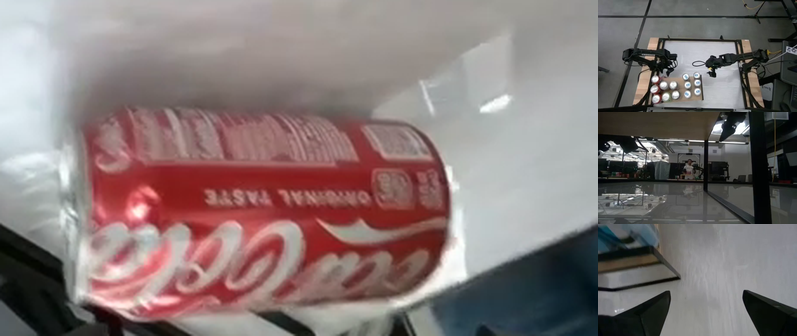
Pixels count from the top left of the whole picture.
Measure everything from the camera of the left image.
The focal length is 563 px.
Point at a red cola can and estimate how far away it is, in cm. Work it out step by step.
Location: (266, 236)
Endpoints: (260, 115), (260, 308)
Apparent size = 308 − 115 = 193 px
True size ≈ 6.1 cm
Distance = focal length × true size ÷ apparent size = 563 × 6.1 ÷ 193 = 17.8 cm
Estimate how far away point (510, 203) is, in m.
0.312
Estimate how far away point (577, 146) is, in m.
0.279
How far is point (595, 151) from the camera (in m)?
0.287
